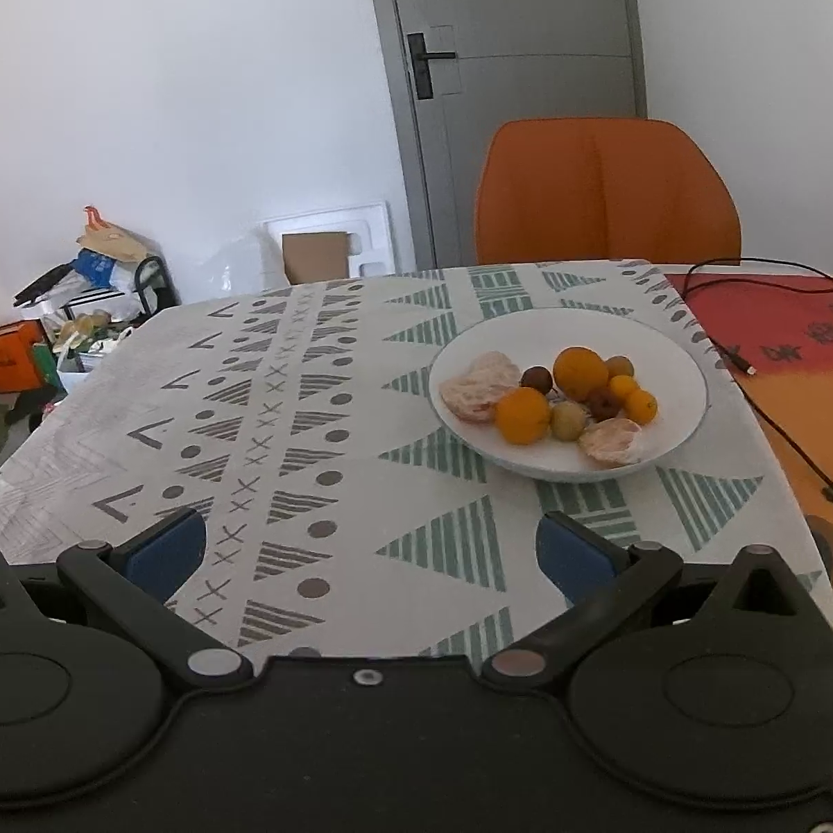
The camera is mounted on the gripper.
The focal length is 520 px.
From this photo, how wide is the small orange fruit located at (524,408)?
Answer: 38 millimeters
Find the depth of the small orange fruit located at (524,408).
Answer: 337 millimeters
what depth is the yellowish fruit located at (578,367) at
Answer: 359 millimeters
